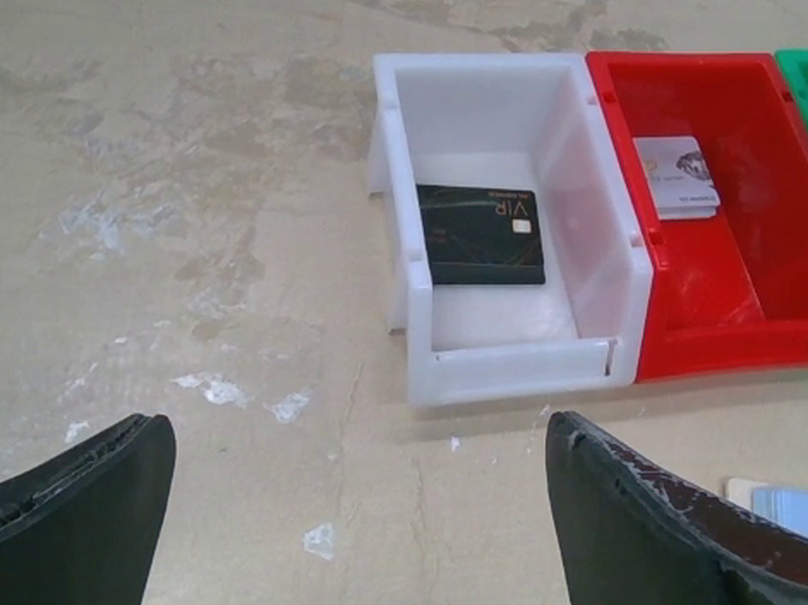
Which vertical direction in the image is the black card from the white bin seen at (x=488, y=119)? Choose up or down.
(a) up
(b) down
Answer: b
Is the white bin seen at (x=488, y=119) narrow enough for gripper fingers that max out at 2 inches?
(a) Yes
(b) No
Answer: b
